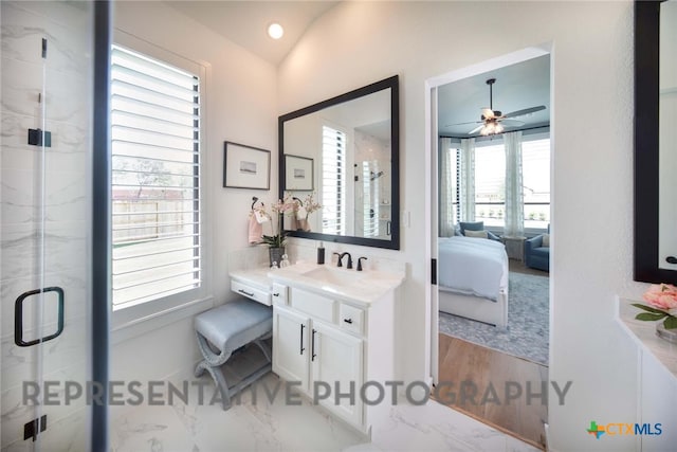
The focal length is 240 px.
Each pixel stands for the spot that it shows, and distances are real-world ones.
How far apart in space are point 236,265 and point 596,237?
237 centimetres

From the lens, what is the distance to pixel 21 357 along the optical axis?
3.85ft

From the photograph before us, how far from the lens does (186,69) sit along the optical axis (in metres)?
1.78

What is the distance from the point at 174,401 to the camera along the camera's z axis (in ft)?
5.54

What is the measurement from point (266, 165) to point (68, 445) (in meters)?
2.15

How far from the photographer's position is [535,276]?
4.39m

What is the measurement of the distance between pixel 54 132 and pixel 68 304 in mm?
840

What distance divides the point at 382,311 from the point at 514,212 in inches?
208

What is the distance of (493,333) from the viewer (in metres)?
2.52

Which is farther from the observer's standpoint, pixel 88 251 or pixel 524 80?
pixel 524 80

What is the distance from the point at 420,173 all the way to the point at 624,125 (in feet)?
3.02

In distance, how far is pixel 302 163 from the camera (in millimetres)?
2281

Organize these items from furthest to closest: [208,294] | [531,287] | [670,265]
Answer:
[531,287] > [208,294] > [670,265]

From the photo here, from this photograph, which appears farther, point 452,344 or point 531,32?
point 452,344

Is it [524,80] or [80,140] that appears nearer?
[80,140]

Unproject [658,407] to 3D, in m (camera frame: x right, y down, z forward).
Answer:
(1.37, 0.77, 1.04)

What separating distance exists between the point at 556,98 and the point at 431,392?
198 cm

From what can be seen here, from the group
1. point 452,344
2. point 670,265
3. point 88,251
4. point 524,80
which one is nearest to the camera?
point 88,251

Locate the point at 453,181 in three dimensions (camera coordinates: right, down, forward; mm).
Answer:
(2714, -1051, 5750)

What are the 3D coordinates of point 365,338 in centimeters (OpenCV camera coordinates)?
(15, 63, 136)

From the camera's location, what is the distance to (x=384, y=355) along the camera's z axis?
1.55 m

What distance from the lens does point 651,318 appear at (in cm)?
89

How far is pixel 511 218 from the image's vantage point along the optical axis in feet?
17.5
